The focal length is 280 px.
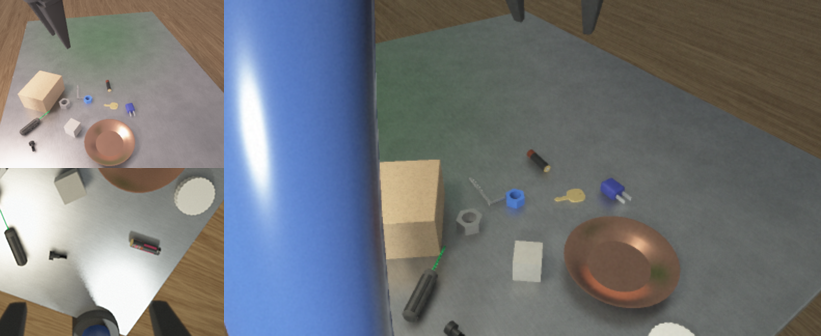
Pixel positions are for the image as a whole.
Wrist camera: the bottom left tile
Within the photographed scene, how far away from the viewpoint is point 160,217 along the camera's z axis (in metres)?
0.444

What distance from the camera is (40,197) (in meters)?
0.402

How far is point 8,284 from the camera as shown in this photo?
1.513 ft

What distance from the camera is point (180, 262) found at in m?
1.430

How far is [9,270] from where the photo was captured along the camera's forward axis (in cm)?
44.9

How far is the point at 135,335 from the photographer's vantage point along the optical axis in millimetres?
1614

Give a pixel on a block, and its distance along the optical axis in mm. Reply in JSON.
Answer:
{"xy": [70, 186], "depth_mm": 368}

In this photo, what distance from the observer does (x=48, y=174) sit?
38.9 centimetres

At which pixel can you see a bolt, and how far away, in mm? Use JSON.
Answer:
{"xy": [56, 256], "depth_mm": 437}

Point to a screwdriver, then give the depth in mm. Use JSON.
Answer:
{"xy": [14, 243], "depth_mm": 409}

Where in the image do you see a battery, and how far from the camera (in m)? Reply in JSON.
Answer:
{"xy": [145, 247], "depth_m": 0.448}

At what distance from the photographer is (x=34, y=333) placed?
1.514 m
